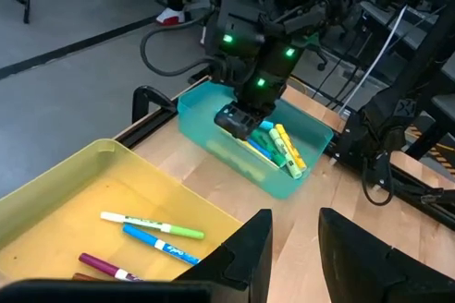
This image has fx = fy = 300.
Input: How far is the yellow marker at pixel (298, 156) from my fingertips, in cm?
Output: Approximately 44.2 cm.
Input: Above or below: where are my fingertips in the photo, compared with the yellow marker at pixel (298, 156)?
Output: In the photo, the fingertips are below the yellow marker at pixel (298, 156).
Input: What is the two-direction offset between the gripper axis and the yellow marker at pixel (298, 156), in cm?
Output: Move the gripper 5.6 cm right and 10.9 cm down.
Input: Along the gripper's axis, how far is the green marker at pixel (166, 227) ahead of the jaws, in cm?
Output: It's 25.9 cm.
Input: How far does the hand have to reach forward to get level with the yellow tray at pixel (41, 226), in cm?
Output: Estimated 21.6 cm.
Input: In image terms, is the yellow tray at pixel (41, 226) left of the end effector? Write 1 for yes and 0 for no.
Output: 1
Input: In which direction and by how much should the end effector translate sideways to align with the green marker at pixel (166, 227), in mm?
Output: Best guess: 139 mm left.
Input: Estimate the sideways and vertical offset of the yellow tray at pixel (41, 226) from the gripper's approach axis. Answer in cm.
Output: The alignment correction needed for the yellow tray at pixel (41, 226) in the tool frame is 27.7 cm left and 13.3 cm down.
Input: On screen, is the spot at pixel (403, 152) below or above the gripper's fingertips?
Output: In the image, the spot at pixel (403, 152) is above the gripper's fingertips.
